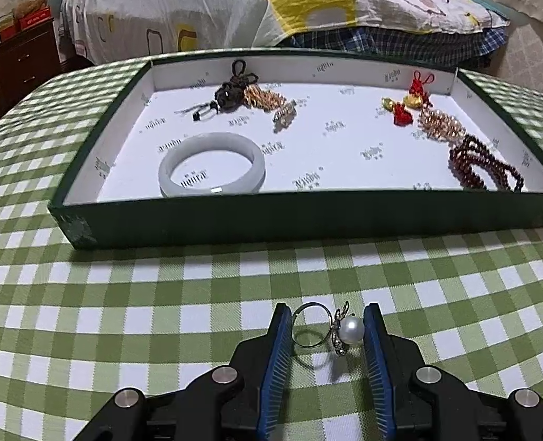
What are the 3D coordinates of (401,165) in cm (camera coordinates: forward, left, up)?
(21.7, -9.2, 4.0)

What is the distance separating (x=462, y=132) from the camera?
0.239 metres

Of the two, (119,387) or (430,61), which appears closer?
(119,387)

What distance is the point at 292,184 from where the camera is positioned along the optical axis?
20.3 cm

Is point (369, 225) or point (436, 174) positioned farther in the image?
point (436, 174)

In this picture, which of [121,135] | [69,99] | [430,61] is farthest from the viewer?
[430,61]

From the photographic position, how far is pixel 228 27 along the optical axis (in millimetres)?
494

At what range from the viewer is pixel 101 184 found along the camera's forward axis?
20.5 centimetres

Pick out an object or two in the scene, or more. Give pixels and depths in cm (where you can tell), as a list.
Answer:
- green tray (312, 222): 16.1 cm
- silver pearl ring (333, 334)
- pale jade bangle (211, 163)
- bed (275, 8): 43.9 cm
- nightstand (24, 55)

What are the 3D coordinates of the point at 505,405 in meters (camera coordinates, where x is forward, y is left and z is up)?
(0.056, -0.056, -0.047)

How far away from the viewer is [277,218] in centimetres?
15.7

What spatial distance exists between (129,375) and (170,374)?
0.79 inches

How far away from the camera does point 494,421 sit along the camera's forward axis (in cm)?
5.3

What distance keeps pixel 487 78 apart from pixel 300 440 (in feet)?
1.945

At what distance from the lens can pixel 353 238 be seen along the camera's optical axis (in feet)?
0.569

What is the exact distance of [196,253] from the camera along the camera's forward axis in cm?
16.8

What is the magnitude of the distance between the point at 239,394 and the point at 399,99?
0.306 m

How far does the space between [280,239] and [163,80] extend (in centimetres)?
23.2
